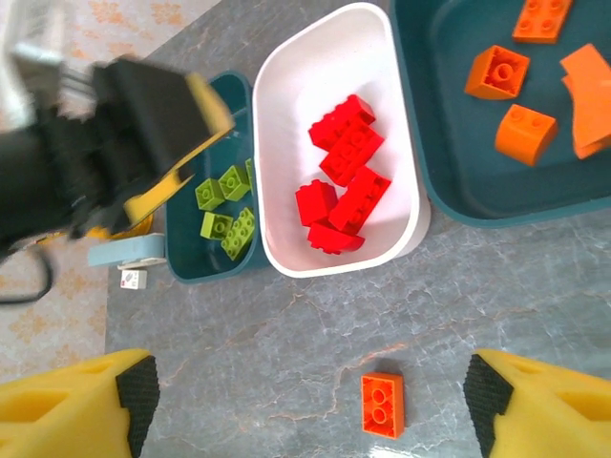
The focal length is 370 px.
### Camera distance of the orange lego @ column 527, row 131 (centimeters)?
approx. 27.2 cm

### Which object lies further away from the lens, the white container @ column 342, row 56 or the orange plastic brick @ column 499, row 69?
the white container

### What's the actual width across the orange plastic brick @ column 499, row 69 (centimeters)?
approx. 4.1 cm

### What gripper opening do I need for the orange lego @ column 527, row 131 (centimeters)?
approx. 3.9 cm

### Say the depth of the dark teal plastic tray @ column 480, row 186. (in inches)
approx. 12.4 in

